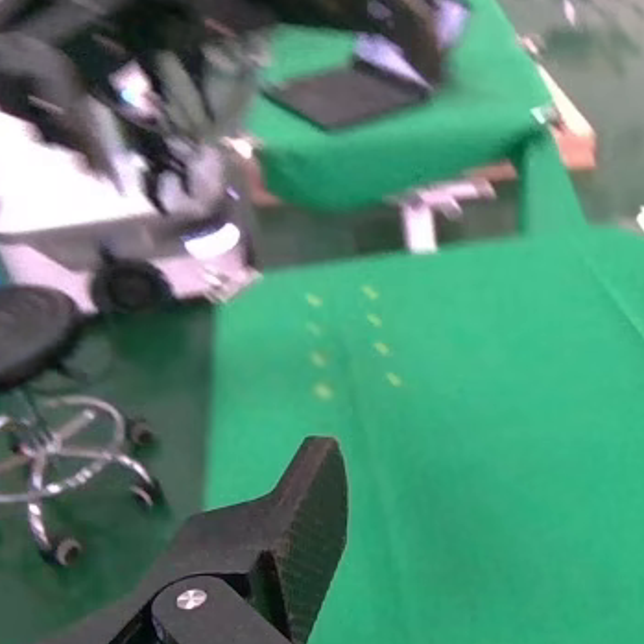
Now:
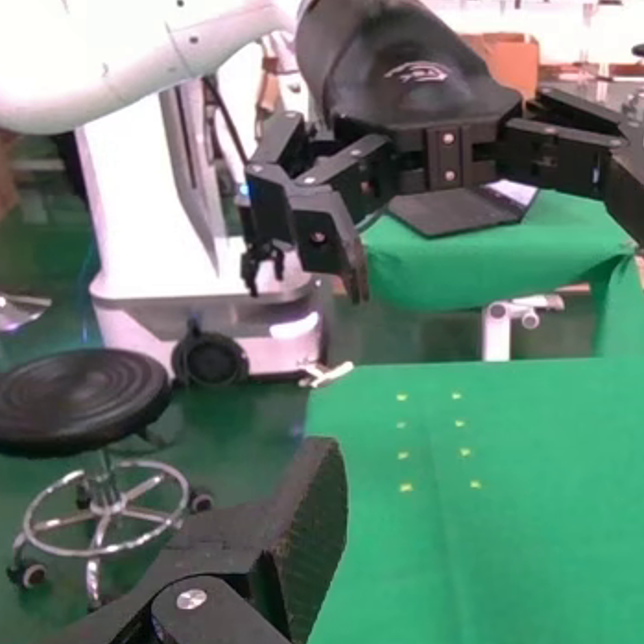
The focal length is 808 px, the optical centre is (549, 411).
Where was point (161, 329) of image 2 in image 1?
[70, 259]
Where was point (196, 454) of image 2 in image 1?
[130, 385]
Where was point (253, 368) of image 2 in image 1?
[177, 290]
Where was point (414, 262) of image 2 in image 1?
[319, 160]
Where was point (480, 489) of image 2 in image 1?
[400, 386]
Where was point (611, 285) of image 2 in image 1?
[530, 164]
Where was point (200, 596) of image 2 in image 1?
on the gripper
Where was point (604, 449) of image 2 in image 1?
[526, 331]
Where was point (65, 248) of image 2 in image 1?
out of view
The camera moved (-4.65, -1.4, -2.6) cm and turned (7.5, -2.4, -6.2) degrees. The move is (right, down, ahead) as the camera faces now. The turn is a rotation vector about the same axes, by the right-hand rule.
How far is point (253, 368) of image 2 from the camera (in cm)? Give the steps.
Match in image 1: (177, 290)
Lens distortion: small
Corrected for the turn = (177, 290) rotated by (-7.5, 2.4, 6.2) degrees = (231, 361)
Disparity in x = 231 - 253 = -22 px
Pixels from centre = 231 - 549 = -318 px
Depth = (focal length * move right - pixels from centre * move ahead) / disparity = (808 * (-4.65) - (-318) * (-2.6)) / (-22) = (-3757.2 - 826.8) / (-22) = -4584 / (-22) = 208.4 cm
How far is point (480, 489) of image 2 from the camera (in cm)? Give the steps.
Match in image 1: (400, 386)
Lens distortion: small
Corrected for the turn = (400, 386) rotated by (-7.5, 2.4, 6.2) degrees = (432, 478)
Disparity in x = 432 - 480 = -48 px
Pixels from centre = 432 - 549 = -117 px
Depth = (focal length * move right - pixels from centre * move ahead) / disparity = (808 * (-4.65) - (-117) * (-2.6)) / (-48) = (-3757.2 - 304.2) / (-48) = -4061.4 / (-48) = 84.6 cm
